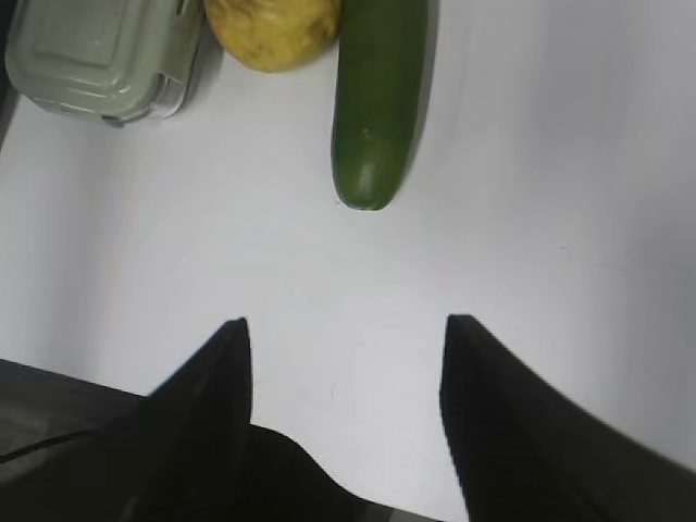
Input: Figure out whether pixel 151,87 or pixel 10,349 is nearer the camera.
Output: pixel 151,87
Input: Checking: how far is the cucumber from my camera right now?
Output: 27.0 cm
